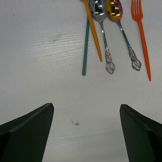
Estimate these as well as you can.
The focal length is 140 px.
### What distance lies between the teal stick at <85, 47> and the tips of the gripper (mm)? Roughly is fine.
186 mm.

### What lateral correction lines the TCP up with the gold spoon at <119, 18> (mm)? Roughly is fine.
60 mm right.

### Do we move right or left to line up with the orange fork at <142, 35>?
Right.

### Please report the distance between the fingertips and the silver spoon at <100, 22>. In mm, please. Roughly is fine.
219 mm.

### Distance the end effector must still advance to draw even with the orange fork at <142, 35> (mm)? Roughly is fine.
197 mm.

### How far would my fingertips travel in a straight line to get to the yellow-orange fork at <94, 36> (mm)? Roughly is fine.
198 mm.

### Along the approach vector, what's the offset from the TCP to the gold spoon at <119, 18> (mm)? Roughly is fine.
218 mm.

